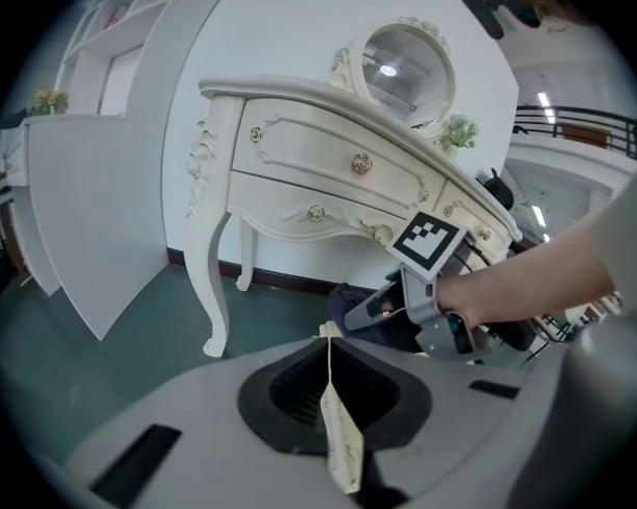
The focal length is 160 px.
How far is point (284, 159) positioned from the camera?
0.687ft

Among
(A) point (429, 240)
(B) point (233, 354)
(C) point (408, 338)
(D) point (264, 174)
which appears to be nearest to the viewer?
(A) point (429, 240)

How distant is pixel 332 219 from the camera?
271 mm

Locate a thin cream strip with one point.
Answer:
(340, 438)

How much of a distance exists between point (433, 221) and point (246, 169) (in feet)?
0.876

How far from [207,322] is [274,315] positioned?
307mm

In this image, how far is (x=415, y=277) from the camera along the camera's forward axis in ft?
0.436

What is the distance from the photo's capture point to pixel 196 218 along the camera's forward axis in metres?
0.249

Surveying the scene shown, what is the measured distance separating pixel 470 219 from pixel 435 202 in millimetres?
130

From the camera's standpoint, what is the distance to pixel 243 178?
23.2 cm

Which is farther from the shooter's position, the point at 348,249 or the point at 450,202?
the point at 348,249

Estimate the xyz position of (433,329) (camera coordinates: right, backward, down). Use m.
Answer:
(0.107, -0.117, 0.070)

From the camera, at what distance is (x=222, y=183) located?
0.238 meters

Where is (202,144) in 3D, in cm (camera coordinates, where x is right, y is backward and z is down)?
(-19.2, -19.5, -18.1)

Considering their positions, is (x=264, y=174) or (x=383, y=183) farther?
(x=383, y=183)

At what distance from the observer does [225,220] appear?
10.96 inches

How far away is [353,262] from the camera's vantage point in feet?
2.823

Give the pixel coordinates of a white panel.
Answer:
[86,220]

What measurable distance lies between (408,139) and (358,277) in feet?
2.598
